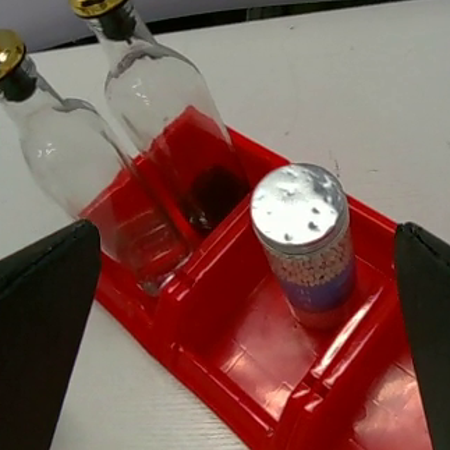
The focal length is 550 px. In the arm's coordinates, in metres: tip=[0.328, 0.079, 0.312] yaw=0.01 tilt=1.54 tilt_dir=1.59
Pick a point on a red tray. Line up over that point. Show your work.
Red tray: pixel (322, 406)
Where the gripper would land: (352, 446)
Gap right in the picture: about -0.010 m
Gap up in the picture: about 0.010 m
Picture right, in the arm's axes = (cos(yaw), sin(yaw)) = (cos(0.01), sin(0.01)) = (1.000, 0.010)
Picture up, in the arm's axes = (-sin(yaw), cos(yaw)) = (-0.010, 1.000)
Move = gap right * picture right + gap up * picture up = -0.010 * (1.000, 0.010) + 0.010 * (-0.010, 1.000) = (-0.010, 0.010) m
Goal = tip + move = (0.328, 0.079) + (-0.010, 0.010) = (0.318, 0.089) m
Distance to move = sqrt((-0.010)^2 + 0.010^2) = 0.014 m
Lined up to begin with (within 0.02 m)? 0.014 < 0.02, so yes
